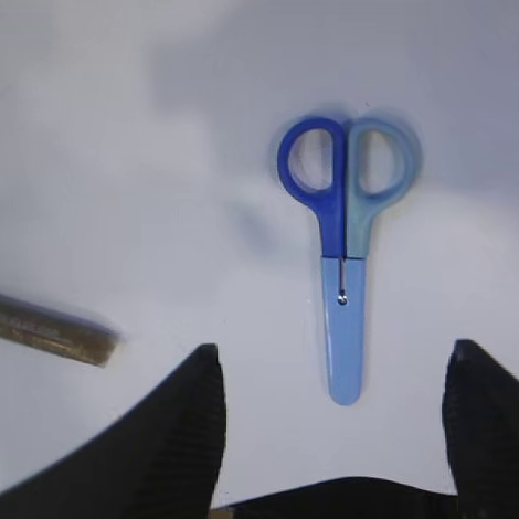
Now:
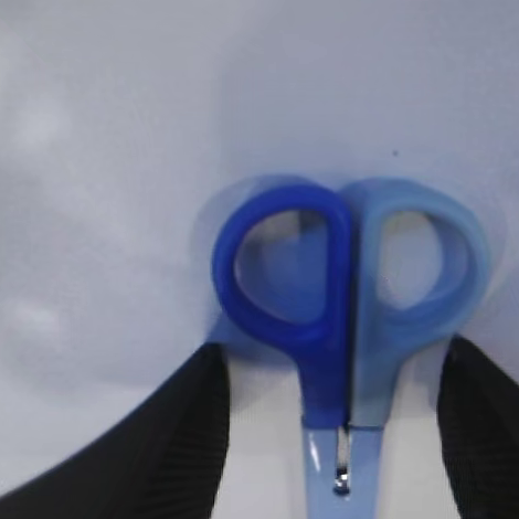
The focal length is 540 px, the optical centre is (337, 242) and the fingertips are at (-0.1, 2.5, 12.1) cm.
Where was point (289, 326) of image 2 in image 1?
[314, 193]
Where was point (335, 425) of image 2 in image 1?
[338, 257]
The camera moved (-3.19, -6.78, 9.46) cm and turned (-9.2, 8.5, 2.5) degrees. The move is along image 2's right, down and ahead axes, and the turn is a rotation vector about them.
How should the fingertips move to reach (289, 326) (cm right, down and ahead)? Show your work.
Same point in image 1: (314, 193)
Lens distortion: small
Corrected for the turn = (314, 193) rotated by (9.2, -8.5, -2.5) degrees = (226, 105)
Parallax in y = 105 - 326 = -221 px
Pixels from centre = 105 - 242 = -137 px
Depth = (focal length * move down - pixels from centre * move ahead) / parallax = (540 * (-6.78) - (-137) * 9.46) / (-221) = (-3661.2 - (-1296.02)) / (-221) = -2365.18 / (-221) = 10.7 cm
Right of the camera = (x - centre x) * depth / focal length = (289 - 337) * 10.7 / 540 = -1.0 cm
Down from the camera = (y - centre y) * depth / focal length = (326 - 242) * 10.7 / 540 = 1.7 cm
Offset = (right, down, depth) - fingertips = (-1.0, 1.7, 10.7) - (-0.1, 2.5, 12.1) = (-0.9, -0.8, -1.4) cm
Between the fingers? maybe
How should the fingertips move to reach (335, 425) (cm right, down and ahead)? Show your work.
Same point in image 1: (338, 257)
Lens distortion: small
Corrected for the turn = (338, 257) rotated by (9.2, -8.5, -2.5) degrees = (256, 171)
Parallax in y = 171 - 425 = -254 px
Pixels from centre = 171 - 242 = -71 px
Depth = (focal length * move down - pixels from centre * move ahead) / parallax = (540 * (-6.78) - (-71) * 9.46) / (-254) = (-3661.2 - (-671.66)) / (-254) = -2989.54 / (-254) = 11.8 cm
Right of the camera = (x - centre x) * depth / focal length = (335 - 337) * 11.8 / 540 = 0.0 cm
Down from the camera = (y - centre y) * depth / focal length = (425 - 242) * 11.8 / 540 = 4.0 cm
Offset = (right, down, depth) - fingertips = (0.0, 4.0, 11.8) - (-0.1, 2.5, 12.1) = (0.1, 1.5, -0.3) cm
Between the fingers? maybe
